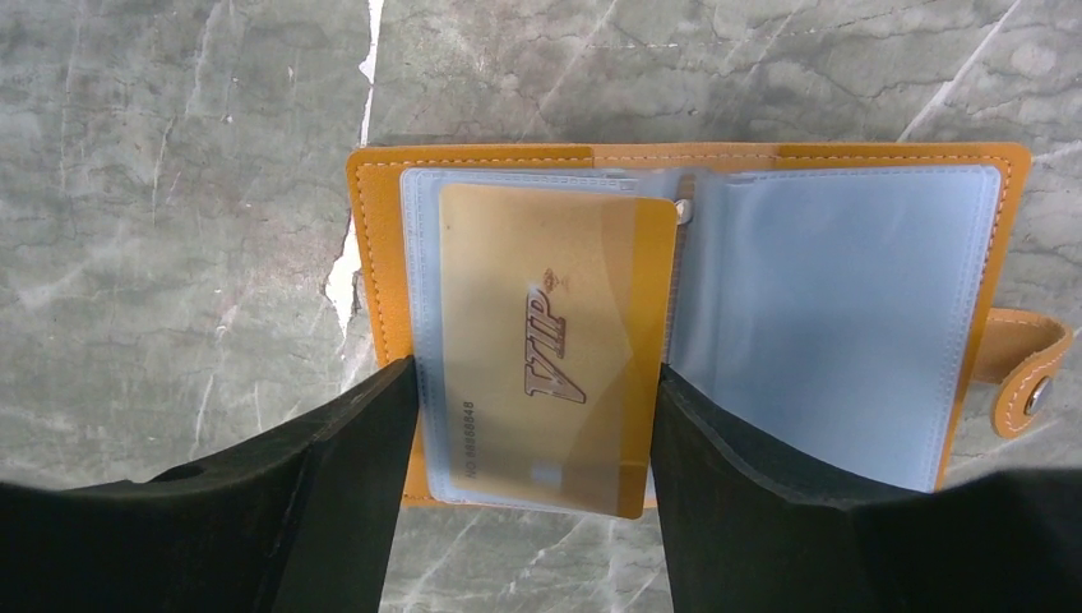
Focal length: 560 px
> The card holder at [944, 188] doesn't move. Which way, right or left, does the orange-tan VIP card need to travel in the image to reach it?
right
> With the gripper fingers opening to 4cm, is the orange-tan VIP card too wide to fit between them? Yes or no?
yes
